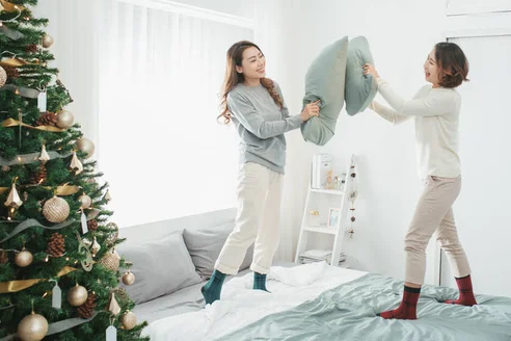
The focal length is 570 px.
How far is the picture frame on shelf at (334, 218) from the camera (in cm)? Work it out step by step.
Edges: (334, 208), (332, 227)
Real size ≈ 14.1 cm
Size in pixels = sqrt((334 - 332)^2 + (227 - 208)^2) = 19 px
Depth = focal length * real size / size in pixels = 570 * 14.1 / 19 = 423.0 cm
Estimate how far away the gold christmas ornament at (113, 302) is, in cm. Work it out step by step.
Edges: (111, 293), (119, 313)
Real size ≈ 5.9 cm
Size in pixels = sqrt((119 - 111)^2 + (313 - 293)^2) = 22 px
Depth = focal length * real size / size in pixels = 570 * 5.9 / 22 = 152.9 cm
